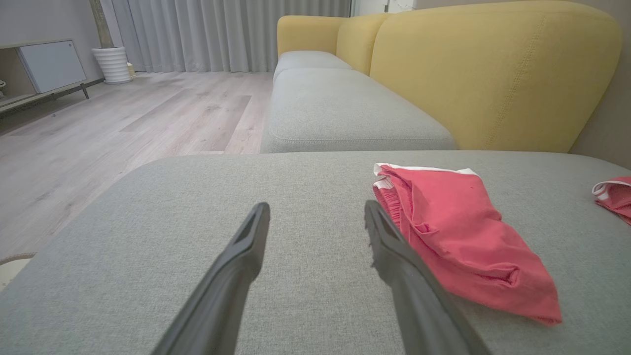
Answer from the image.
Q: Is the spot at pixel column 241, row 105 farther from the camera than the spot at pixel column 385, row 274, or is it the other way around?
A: The spot at pixel column 241, row 105 sits farther back.
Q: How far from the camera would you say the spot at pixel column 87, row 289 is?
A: 22.0 centimetres, roughly.
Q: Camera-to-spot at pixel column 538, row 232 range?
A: The depth is 28.4 centimetres.
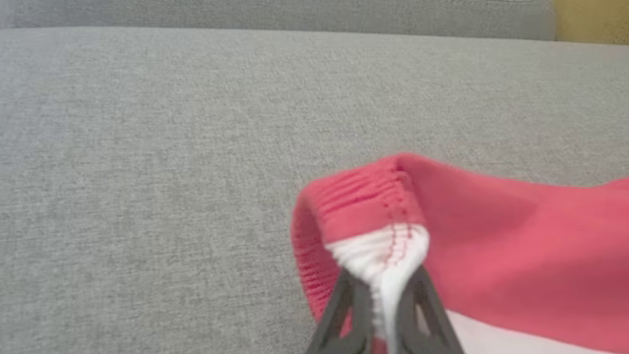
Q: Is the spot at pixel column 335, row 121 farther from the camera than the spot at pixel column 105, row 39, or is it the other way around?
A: The spot at pixel column 105, row 39 sits farther back.
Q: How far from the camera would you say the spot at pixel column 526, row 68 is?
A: 31.0 centimetres, roughly.
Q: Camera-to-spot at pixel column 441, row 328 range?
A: The depth is 7.8 centimetres.
